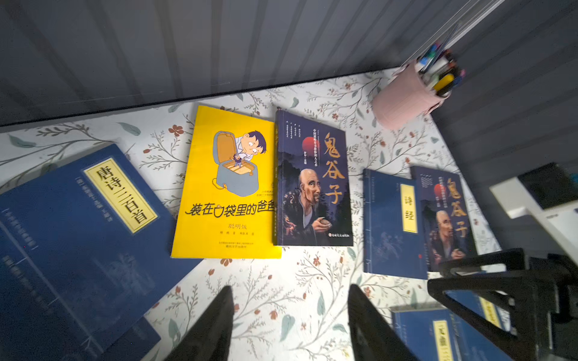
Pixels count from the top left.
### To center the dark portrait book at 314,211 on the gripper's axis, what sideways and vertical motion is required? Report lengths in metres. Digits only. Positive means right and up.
[0.041, -0.102]

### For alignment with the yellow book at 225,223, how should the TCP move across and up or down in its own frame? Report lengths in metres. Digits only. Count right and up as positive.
[-0.087, -0.088]

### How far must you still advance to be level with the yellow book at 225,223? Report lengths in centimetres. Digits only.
16.2

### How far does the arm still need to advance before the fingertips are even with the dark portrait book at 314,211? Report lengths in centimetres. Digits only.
21.0

